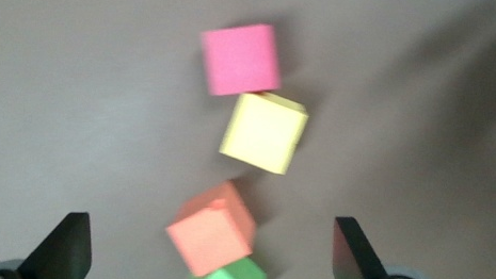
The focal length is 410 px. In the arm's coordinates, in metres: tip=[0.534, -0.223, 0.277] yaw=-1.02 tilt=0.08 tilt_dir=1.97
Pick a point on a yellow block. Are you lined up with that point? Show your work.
Yellow block: pixel (268, 122)
Going straight down, the gripper lands at: (247, 129)
Offset right in the image ≈ 0.019 m
Offset up in the image ≈ 0.007 m
Image right, in the arm's axes = (cos(yaw), sin(yaw)) = (cos(-1.02), sin(-1.02)) = (0.523, -0.852)
Image up, in the arm's axes = (-sin(yaw), cos(yaw)) = (0.852, 0.523)
Move = offset right × image right + offset up × image up = 0.019 × (0.523, -0.852) + 0.007 × (0.852, 0.523) = (0.016, -0.013) m
Target = tip + move = (0.534, -0.223) + (0.016, -0.013) = (0.550, -0.236) m
Length of the move = √(0.016² + (-0.013)²) = 0.021 m
Lined up (within 0.02 m)? 0.021 ≥ 0.02, so no
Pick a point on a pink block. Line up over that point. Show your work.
Pink block: pixel (241, 62)
Going straight down, the gripper lands at: (247, 129)
Offset right in the image ≈ -0.005 m
Offset up in the image ≈ 0.064 m
Image right, in the arm's axes = (cos(yaw), sin(yaw)) = (cos(-1.02), sin(-1.02)) = (0.523, -0.852)
Image up, in the arm's axes = (-sin(yaw), cos(yaw)) = (0.852, 0.523)
Move = offset right × image right + offset up × image up = -0.005 × (0.523, -0.852) + 0.064 × (0.852, 0.523) = (0.052, 0.038) m
Target = tip + move = (0.534, -0.223) + (0.052, 0.038) = (0.586, -0.185) m
Length of the move = √(0.052² + 0.038²) = 0.064 m
Lined up to begin with (within 0.02 m)? 0.064 ≥ 0.02, so no
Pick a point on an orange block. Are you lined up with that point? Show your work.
Orange block: pixel (210, 231)
Going straight down, the gripper lands at: (247, 129)
Offset right in the image ≈ -0.038 m
Offset up in the image ≈ -0.100 m
Image right, in the arm's axes = (cos(yaw), sin(yaw)) = (cos(-1.02), sin(-1.02)) = (0.523, -0.852)
Image up, in the arm's axes = (-sin(yaw), cos(yaw)) = (0.852, 0.523)
Move = offset right × image right + offset up × image up = -0.038 × (0.523, -0.852) + (-0.100) × (0.852, 0.523) = (-0.105, -0.020) m
Target = tip + move = (0.534, -0.223) + (-0.105, -0.020) = (0.429, -0.243) m
Length of the move = √((-0.105)² + (-0.020)²) = 0.107 m
Lined up (within 0.02 m)? 0.107 ≥ 0.02, so no
